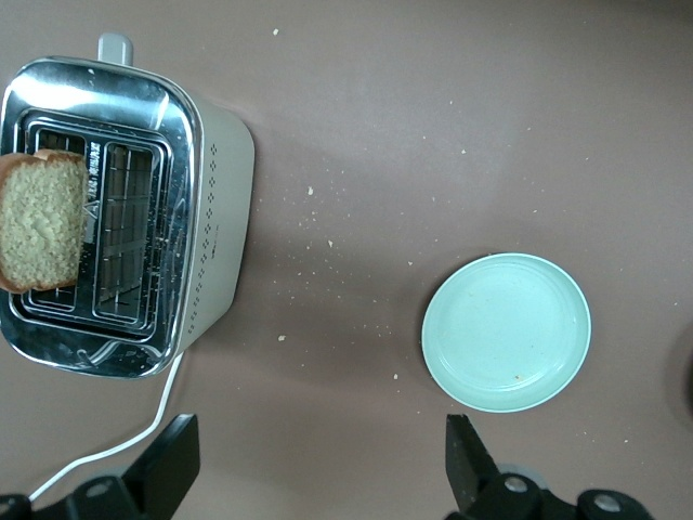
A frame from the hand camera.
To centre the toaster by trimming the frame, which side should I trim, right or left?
Right
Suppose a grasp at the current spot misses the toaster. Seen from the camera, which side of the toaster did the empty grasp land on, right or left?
Right
